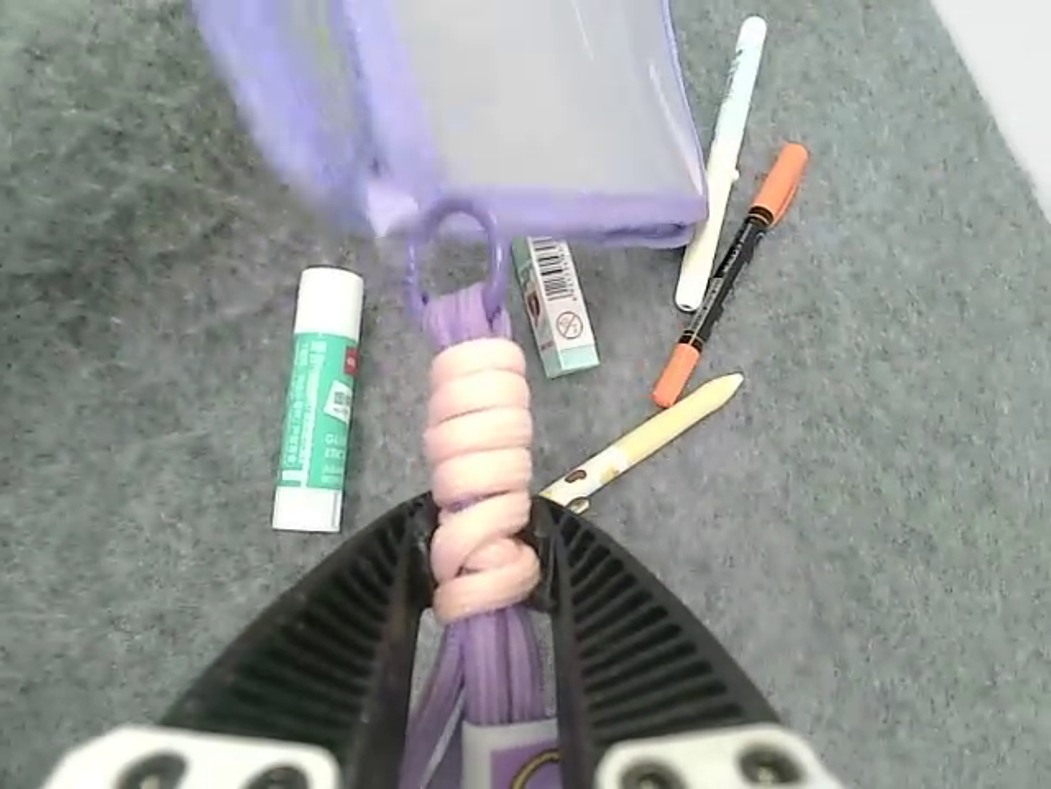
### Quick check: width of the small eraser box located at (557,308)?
About 2.0 centimeters

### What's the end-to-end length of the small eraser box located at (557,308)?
About 4.9 centimeters

